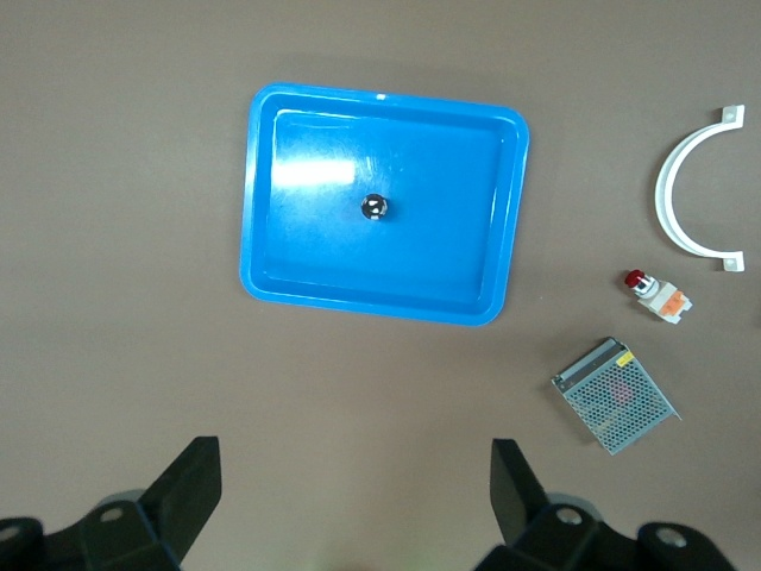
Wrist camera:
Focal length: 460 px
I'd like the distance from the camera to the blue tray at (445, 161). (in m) around 0.573 metres
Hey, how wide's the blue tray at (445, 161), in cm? around 33.4 centimetres
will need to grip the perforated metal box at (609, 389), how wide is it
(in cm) around 9.7 centimetres
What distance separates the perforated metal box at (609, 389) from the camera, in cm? around 58.0 centimetres
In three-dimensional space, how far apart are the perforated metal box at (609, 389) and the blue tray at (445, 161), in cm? around 35.5 centimetres
